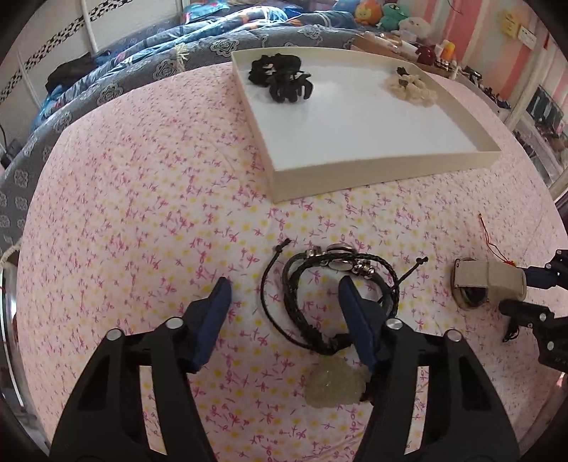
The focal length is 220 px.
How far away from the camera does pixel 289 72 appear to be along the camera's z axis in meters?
0.18

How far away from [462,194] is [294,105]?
0.20m

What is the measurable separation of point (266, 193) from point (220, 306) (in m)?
0.09

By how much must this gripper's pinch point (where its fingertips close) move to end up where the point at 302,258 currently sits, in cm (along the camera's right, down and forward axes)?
(1.2, -1.6, 0.0)

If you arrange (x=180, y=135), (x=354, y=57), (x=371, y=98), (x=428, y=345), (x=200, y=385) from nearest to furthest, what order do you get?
(x=428, y=345) → (x=200, y=385) → (x=180, y=135) → (x=371, y=98) → (x=354, y=57)

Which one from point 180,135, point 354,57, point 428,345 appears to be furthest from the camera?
point 354,57

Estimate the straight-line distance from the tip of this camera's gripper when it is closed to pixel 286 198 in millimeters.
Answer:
57

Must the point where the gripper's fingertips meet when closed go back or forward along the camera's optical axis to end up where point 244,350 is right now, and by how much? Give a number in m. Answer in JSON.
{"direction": "back", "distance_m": 0.024}

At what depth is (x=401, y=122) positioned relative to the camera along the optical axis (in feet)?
0.69

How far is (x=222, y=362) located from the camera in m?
0.10

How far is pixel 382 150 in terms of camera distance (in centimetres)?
18.2

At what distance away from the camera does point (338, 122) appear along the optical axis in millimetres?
195

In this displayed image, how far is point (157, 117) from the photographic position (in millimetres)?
197

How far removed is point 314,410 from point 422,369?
0.08 meters

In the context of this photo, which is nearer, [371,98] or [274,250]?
[274,250]

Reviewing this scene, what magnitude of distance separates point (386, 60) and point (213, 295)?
0.42m

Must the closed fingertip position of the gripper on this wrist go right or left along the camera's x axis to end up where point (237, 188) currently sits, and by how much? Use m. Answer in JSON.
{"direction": "left", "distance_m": 0.033}

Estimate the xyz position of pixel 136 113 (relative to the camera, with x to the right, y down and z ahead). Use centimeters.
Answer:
(-18.9, -14.5, 20.5)

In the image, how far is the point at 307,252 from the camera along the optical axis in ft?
0.41

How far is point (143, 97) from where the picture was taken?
0.22m

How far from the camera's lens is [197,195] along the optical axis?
150mm

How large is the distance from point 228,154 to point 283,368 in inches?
6.30

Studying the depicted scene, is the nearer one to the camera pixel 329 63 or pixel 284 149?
pixel 284 149

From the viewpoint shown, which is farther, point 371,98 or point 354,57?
point 354,57

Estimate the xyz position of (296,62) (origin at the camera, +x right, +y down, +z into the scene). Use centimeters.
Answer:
(1.4, -17.6, 18.6)

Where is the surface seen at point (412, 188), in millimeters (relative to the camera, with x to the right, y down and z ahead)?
(111, -34, 165)

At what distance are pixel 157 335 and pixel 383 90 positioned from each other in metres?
0.35
